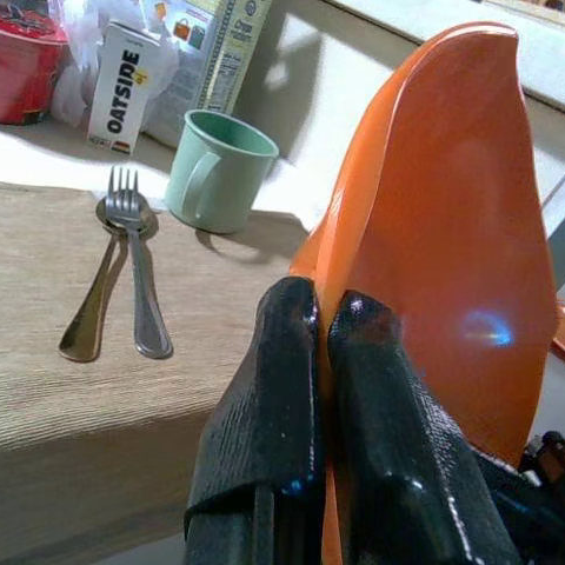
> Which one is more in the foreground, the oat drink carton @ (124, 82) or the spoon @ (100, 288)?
the spoon
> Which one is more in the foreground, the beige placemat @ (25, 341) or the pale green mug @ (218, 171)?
the beige placemat
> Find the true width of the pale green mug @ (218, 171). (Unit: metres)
about 0.075 metres
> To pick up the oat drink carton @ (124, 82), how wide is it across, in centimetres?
about 4.8 centimetres
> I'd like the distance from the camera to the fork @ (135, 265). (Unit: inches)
about 13.1 inches
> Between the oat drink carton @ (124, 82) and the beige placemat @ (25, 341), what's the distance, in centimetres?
about 28.6 centimetres
